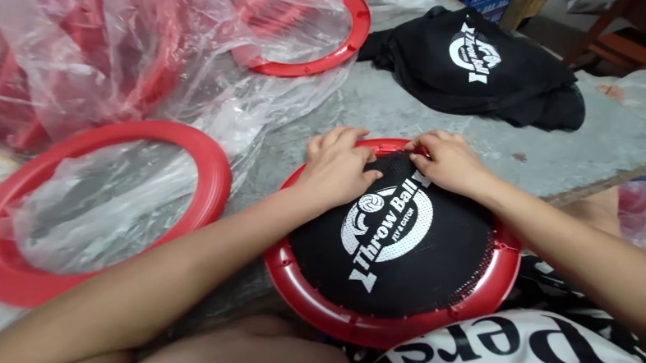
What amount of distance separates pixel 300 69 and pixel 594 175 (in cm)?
54.8

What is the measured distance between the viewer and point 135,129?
43.9cm

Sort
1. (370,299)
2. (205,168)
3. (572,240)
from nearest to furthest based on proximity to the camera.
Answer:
1. (572,240)
2. (370,299)
3. (205,168)

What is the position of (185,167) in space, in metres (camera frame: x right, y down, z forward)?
(-0.193, -0.031, 0.421)

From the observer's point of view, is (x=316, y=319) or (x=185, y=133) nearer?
(x=316, y=319)

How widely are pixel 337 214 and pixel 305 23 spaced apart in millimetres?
502

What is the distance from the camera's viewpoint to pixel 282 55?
1.584 ft

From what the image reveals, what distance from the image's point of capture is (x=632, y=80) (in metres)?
0.622

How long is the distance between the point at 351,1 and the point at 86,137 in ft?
1.804

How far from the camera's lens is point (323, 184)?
0.284 meters

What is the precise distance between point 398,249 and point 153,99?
442mm

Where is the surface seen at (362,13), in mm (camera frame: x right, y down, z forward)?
(71, -435, 433)

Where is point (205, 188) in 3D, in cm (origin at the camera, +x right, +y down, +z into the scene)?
(-14.8, 0.8, 38.3)

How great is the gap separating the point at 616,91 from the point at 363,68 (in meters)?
0.669

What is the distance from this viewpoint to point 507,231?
28.2 centimetres

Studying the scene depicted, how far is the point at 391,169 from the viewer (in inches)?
13.51

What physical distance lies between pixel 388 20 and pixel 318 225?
0.609m

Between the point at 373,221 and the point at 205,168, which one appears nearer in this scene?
the point at 373,221

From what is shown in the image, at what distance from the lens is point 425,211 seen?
1.022 ft

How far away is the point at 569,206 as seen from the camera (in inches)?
17.11

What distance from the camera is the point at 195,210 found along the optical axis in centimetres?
37.6

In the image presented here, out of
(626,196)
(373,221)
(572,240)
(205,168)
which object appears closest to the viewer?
(572,240)

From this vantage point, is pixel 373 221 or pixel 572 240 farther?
pixel 373 221
